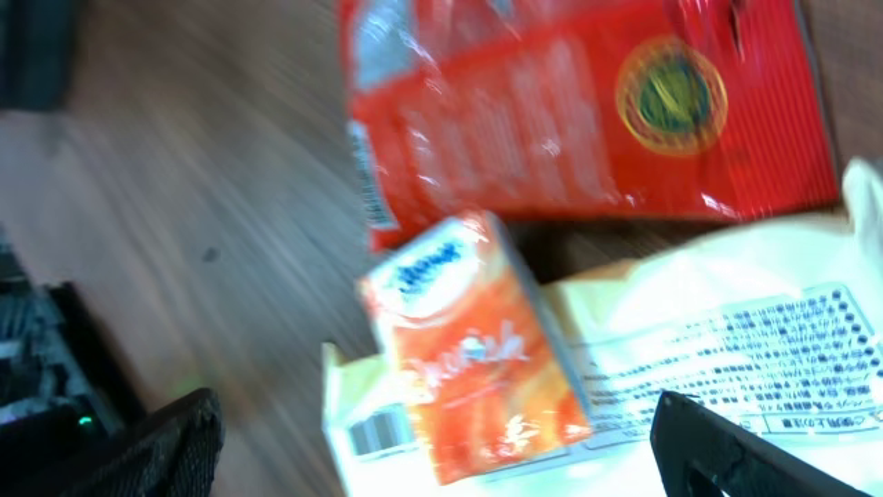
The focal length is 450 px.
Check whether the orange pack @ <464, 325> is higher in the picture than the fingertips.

Yes.

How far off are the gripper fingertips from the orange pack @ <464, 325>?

Around 1.6in to the orange pack @ <464, 325>.

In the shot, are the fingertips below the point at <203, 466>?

No.

